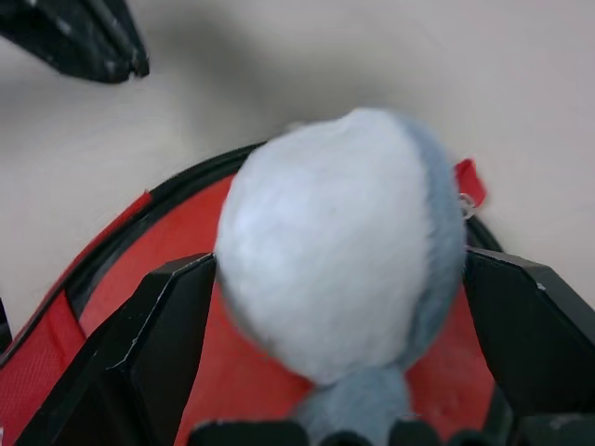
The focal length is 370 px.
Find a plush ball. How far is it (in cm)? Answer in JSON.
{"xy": [335, 241], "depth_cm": 7.9}
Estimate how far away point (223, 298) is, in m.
0.097
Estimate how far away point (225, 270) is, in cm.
9.3
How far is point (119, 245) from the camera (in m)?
0.157
